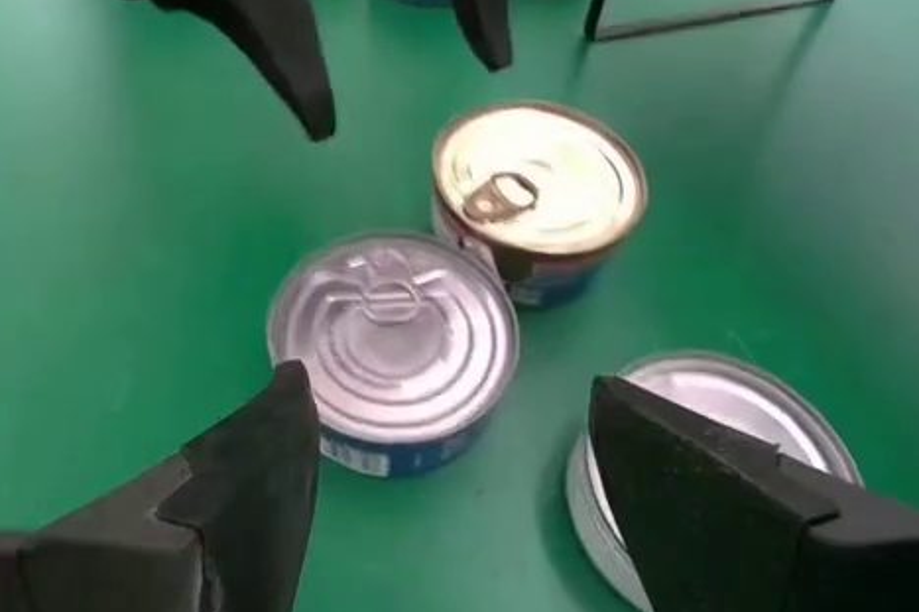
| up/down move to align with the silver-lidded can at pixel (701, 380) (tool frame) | Down 5.0 cm |
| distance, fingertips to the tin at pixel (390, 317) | 11.9 cm |
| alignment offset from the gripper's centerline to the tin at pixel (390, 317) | Left 1.4 cm; down 3.3 cm |
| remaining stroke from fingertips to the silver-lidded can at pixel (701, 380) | 9.8 cm |
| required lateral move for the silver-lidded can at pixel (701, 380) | Right |
